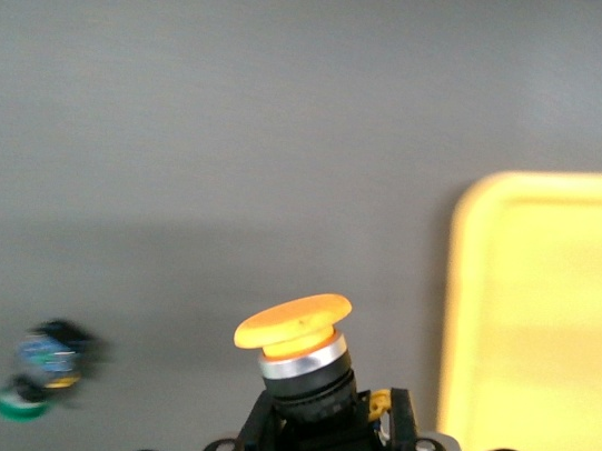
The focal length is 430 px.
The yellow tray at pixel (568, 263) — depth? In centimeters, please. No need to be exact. 32 centimeters
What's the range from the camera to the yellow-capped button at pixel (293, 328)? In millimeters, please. 138 millimeters
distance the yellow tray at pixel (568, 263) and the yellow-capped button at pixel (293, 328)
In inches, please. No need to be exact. 10 inches
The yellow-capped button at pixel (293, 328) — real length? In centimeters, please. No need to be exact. 4 centimeters
